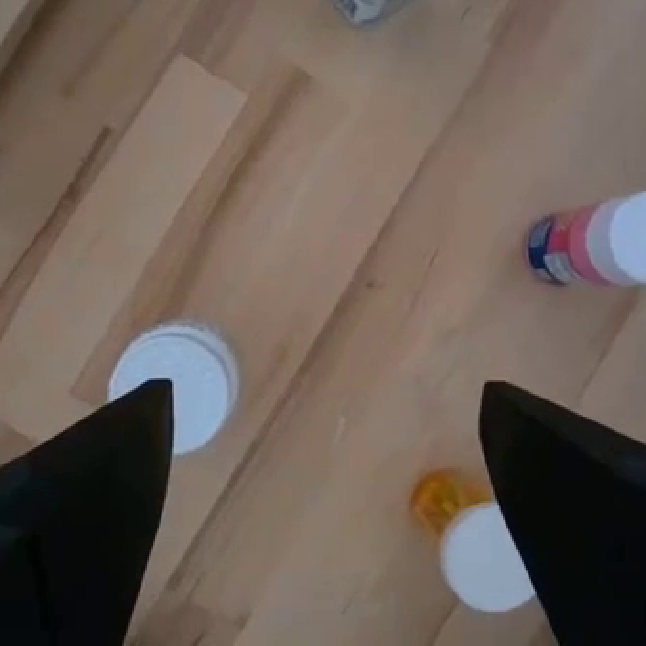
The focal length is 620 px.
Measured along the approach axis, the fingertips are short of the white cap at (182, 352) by 107 mm.
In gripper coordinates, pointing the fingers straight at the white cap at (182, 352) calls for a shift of 46 mm left and 36 mm down.
